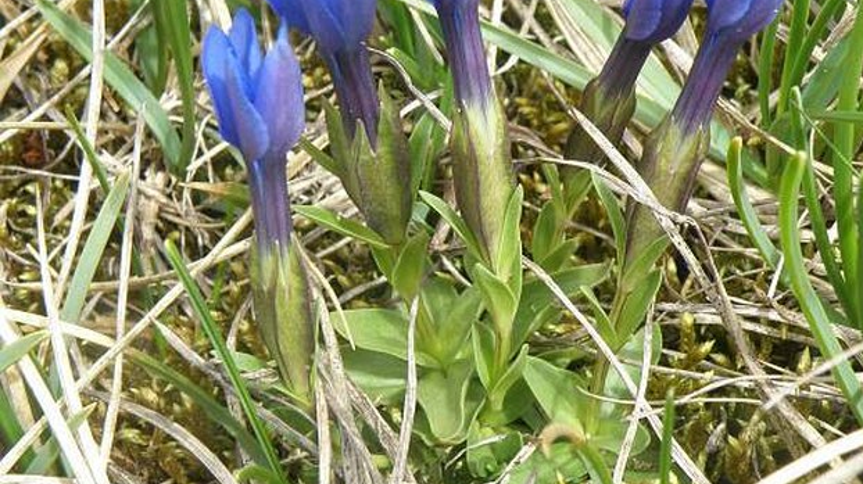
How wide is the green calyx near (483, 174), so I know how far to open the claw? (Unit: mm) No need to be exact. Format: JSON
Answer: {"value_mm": 6}
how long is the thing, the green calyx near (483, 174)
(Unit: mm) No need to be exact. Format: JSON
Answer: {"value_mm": 15}
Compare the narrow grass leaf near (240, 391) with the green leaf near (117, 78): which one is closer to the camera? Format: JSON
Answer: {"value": "narrow grass leaf"}
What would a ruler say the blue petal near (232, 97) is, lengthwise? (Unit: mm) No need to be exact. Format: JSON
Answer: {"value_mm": 12}
